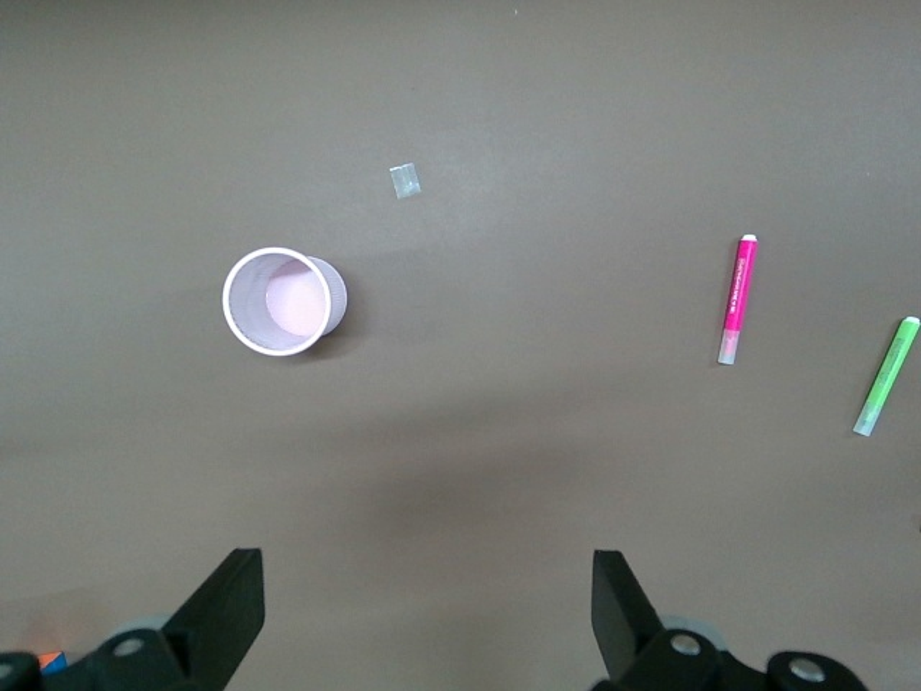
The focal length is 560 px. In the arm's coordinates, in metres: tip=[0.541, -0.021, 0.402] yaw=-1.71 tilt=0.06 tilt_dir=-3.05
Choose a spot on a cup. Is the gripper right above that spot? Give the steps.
Cup: pixel (285, 298)
Spot straight below the gripper: (449, 353)
Error right in the picture ≈ -0.159 m
Error up in the picture ≈ 0.061 m
Picture right, in the arm's axes = (cos(yaw), sin(yaw)) = (cos(-1.71), sin(-1.71)) = (-0.139, -0.990)
Picture up, in the arm's axes = (-sin(yaw), cos(yaw)) = (0.990, -0.139)
Move = error right × picture right + error up × picture up = -0.159 × (-0.139, -0.990) + 0.061 × (0.990, -0.139) = (0.082, 0.149) m
Goal = tip + move = (0.541, -0.021) + (0.082, 0.149) = (0.623, 0.128) m
Distance to move = √(0.082² + 0.149²) = 0.170 m
Lined up (within 0.02 m)? 0.170 ≥ 0.02, so no
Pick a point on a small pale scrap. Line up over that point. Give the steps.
Small pale scrap: pixel (405, 176)
Spot straight below the gripper: (449, 353)
Error right in the picture ≈ -0.039 m
Error up in the picture ≈ 0.175 m
Picture right, in the arm's axes = (cos(yaw), sin(yaw)) = (cos(-1.71), sin(-1.71)) = (-0.139, -0.990)
Picture up, in the arm's axes = (-sin(yaw), cos(yaw)) = (0.990, -0.139)
Move = error right × picture right + error up × picture up = -0.039 × (-0.139, -0.990) + 0.175 × (0.990, -0.139) = (0.179, 0.014) m
Goal = tip + move = (0.541, -0.021) + (0.179, 0.014) = (0.720, -0.007) m
Distance to move = √(0.179² + 0.014²) = 0.180 m
Lined up to begin with (within 0.02 m)? 0.180 ≥ 0.02, so no
